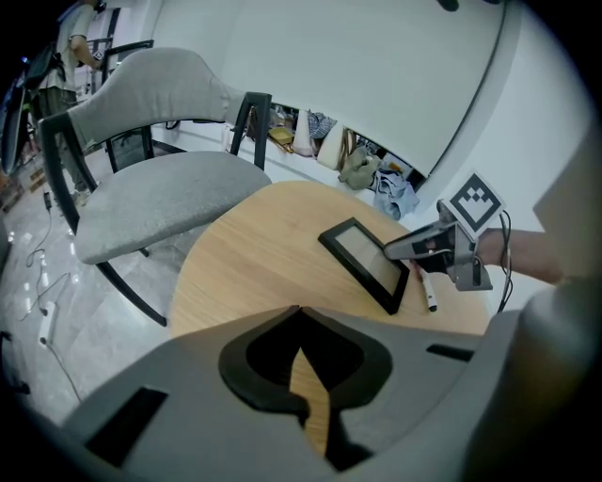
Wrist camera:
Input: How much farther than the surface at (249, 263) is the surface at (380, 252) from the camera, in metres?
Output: about 0.082 m
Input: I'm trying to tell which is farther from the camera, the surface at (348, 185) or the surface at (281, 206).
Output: the surface at (348, 185)
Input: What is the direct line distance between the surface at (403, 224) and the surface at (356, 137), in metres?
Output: about 0.643 m
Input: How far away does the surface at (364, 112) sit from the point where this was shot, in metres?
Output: about 0.648 m
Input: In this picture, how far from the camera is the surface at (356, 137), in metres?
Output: about 0.798 m
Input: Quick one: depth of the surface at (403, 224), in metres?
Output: about 0.779 m
